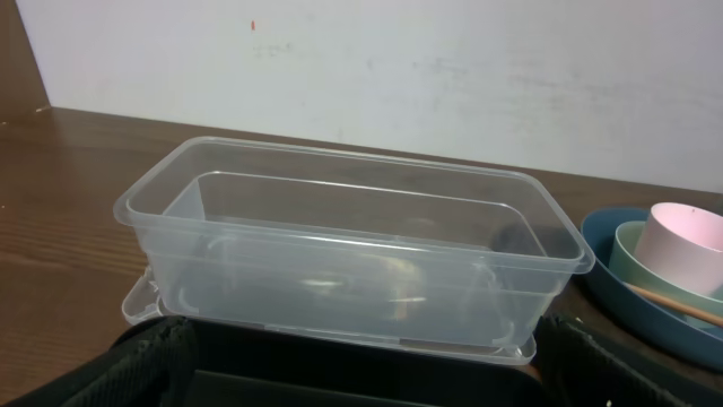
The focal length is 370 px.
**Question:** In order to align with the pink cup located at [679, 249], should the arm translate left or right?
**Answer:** The pink cup located at [679, 249]? right.

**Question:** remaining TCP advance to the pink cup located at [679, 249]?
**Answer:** 0.186 metres or so.

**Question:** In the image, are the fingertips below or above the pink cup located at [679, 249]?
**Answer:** The fingertips appear below the pink cup located at [679, 249] in the image.

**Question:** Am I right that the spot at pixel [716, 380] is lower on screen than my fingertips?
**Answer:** Yes.

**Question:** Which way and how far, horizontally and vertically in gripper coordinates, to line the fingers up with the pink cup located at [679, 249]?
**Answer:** You'd move 0.264 metres to the right and 0.095 metres down.

